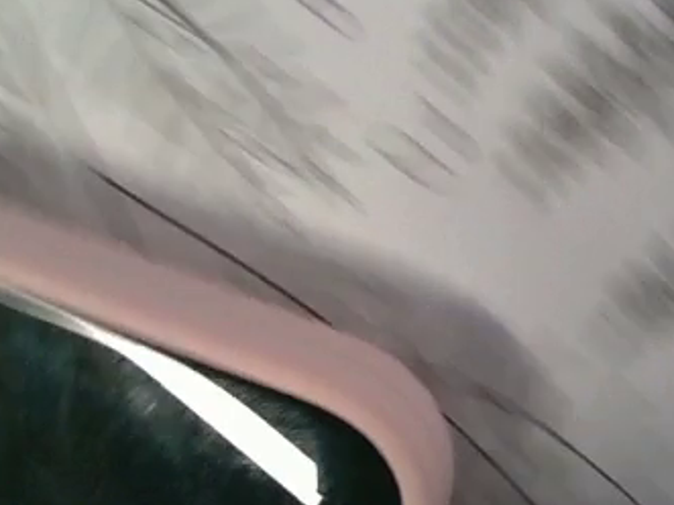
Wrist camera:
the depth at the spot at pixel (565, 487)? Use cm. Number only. 8.9
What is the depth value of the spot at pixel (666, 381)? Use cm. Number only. 8.3
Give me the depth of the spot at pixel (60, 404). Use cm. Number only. 8.9
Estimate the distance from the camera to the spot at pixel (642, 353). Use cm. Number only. 8.3
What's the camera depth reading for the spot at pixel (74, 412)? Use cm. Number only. 8.9
